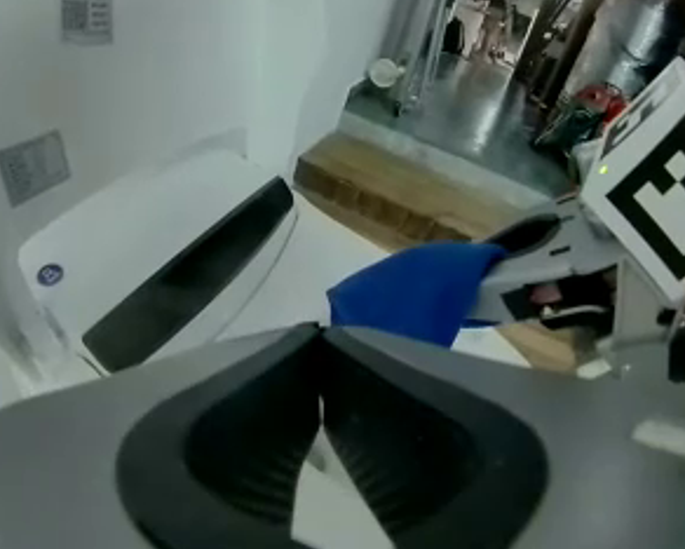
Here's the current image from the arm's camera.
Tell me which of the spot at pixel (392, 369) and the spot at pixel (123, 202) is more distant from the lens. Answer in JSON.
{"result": "spot at pixel (123, 202)"}
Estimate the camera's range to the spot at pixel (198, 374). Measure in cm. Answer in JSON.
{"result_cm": 8.4}
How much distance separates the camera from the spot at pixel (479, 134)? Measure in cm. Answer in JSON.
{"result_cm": 160.1}
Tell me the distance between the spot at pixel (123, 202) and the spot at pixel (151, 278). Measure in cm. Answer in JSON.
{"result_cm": 9.1}
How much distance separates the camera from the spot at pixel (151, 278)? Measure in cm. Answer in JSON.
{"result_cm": 27.4}
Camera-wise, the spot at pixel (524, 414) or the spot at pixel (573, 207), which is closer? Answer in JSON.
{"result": "spot at pixel (524, 414)"}
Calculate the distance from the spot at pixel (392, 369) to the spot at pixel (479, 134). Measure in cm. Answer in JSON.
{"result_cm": 178.3}
